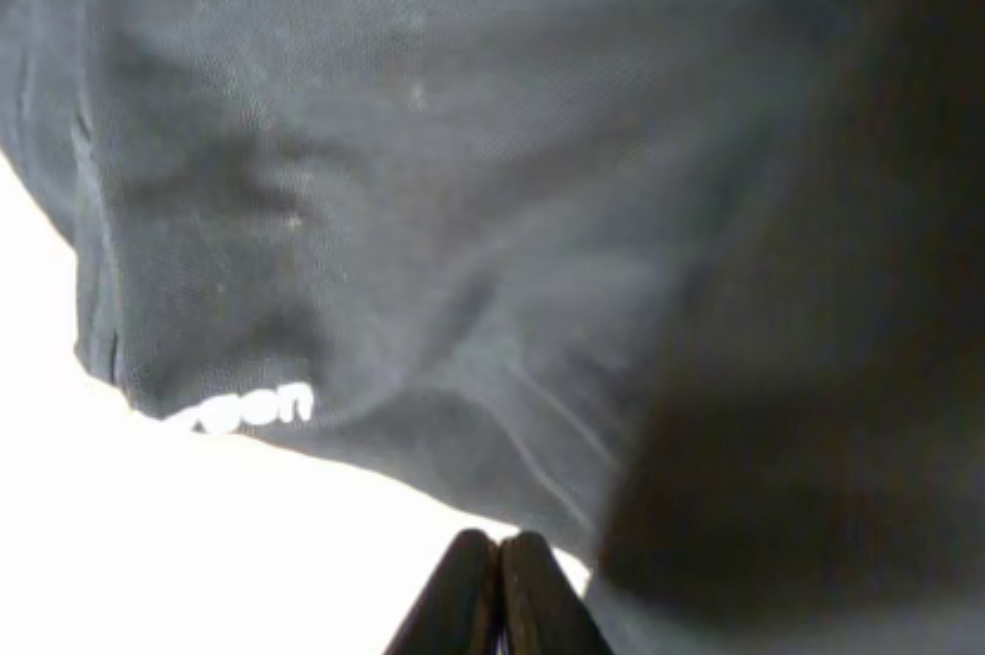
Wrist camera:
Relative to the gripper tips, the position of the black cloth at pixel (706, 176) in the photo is higher.
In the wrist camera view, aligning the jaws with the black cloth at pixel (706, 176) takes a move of 3.5 cm right and 3.5 cm up.
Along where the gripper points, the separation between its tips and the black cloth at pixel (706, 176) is 5.2 cm.
